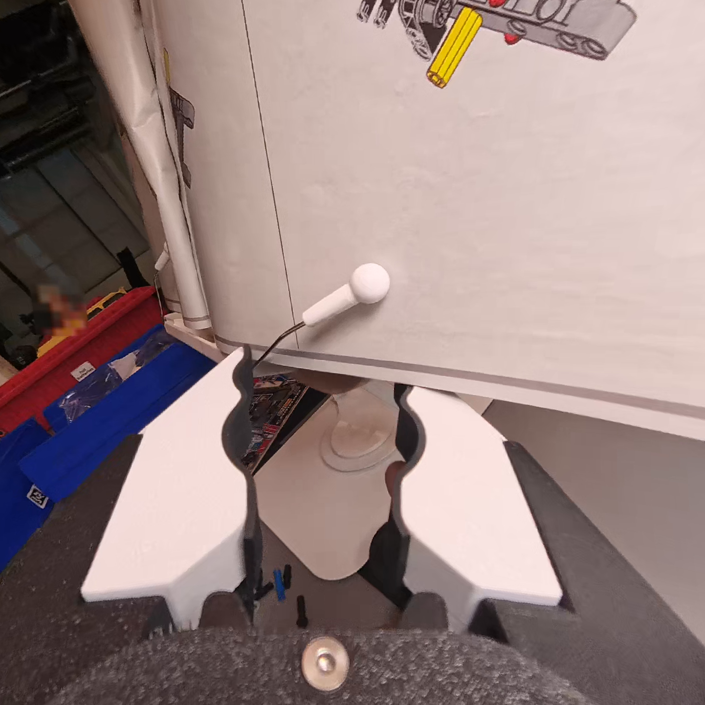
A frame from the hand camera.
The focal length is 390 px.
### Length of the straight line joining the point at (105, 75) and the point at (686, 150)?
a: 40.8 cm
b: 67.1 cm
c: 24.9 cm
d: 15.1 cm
c

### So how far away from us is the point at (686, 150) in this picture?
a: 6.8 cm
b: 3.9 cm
a

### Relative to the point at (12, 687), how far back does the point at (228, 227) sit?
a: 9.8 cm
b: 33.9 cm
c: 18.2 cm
a

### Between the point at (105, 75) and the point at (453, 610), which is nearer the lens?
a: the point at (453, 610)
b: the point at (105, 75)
a

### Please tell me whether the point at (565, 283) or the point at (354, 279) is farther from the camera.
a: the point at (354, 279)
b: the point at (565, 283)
a

